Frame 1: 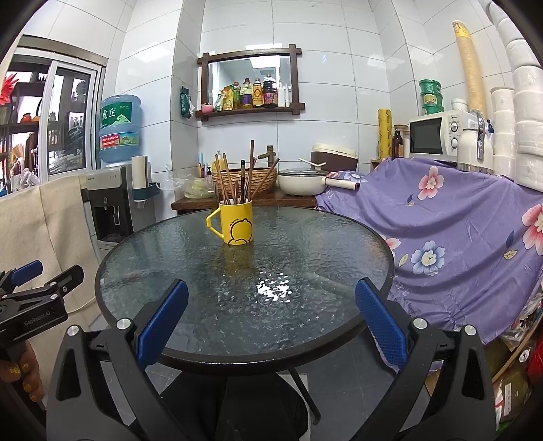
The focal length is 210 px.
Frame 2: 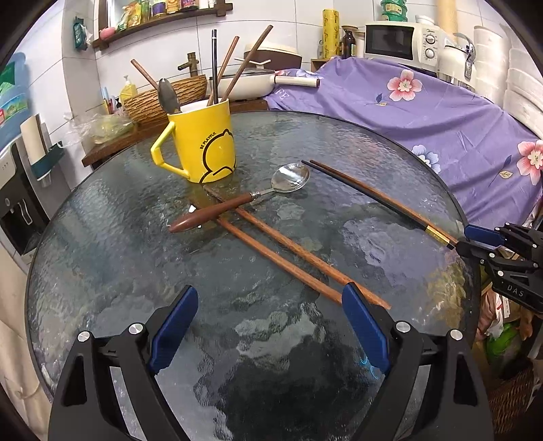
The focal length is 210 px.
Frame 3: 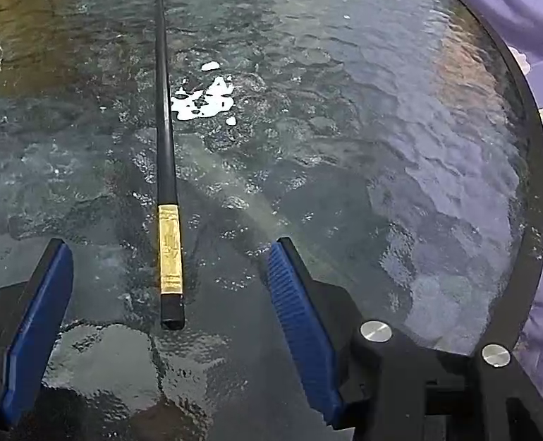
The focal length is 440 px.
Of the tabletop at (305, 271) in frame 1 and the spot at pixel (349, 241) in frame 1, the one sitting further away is the spot at pixel (349, 241) in frame 1.
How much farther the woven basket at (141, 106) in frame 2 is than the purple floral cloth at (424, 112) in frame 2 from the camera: 8.1 centimetres.
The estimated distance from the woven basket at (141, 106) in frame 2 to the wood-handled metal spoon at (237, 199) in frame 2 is 72.2 centimetres.
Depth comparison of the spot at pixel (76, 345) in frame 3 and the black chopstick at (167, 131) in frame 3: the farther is the black chopstick at (167, 131) in frame 3.
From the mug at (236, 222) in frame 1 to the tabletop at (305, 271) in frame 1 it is 21.3 centimetres.
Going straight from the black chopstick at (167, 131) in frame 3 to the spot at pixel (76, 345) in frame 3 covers 9.4 centimetres.
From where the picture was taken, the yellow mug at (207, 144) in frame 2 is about 23.6 centimetres away.
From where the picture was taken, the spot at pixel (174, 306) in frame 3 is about 11.9 centimetres away.
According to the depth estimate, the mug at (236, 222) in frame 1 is 50.7 centimetres from the camera.
